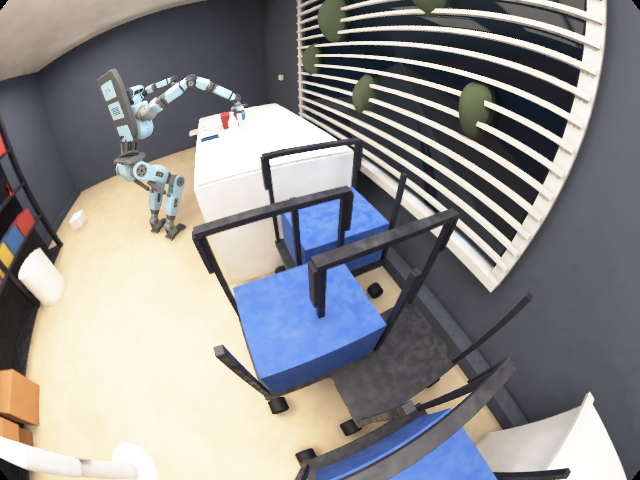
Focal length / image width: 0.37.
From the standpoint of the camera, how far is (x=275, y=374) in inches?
25.47

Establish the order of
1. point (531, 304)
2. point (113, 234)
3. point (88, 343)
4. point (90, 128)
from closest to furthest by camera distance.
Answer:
point (531, 304)
point (88, 343)
point (113, 234)
point (90, 128)

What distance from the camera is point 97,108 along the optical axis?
7.877 feet

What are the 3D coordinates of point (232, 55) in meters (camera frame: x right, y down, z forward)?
(-1.535, -3.237, 3.080)

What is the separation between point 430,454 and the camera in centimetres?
43.0

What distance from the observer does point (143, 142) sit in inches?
130.51

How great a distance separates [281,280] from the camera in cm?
90.7

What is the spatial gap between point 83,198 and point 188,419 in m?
4.550

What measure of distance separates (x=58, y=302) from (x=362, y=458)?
9.974ft

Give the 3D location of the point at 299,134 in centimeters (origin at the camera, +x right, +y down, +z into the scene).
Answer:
(-15.1, -77.7, 162.7)

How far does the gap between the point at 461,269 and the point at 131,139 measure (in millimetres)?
2562

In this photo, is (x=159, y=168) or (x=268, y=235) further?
(x=159, y=168)

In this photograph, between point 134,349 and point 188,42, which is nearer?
point 134,349

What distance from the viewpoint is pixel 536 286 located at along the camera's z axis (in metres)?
0.752

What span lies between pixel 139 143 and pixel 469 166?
4933 millimetres

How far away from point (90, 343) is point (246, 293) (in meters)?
1.758

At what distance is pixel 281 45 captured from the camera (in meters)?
2.547

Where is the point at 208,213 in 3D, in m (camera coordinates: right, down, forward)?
(-0.634, -0.151, 1.242)

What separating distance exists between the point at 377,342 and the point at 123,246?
103.56 inches

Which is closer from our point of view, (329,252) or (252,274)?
(329,252)

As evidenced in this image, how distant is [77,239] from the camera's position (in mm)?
2040

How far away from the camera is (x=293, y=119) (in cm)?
195.5

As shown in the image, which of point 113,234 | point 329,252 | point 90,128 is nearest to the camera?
point 329,252
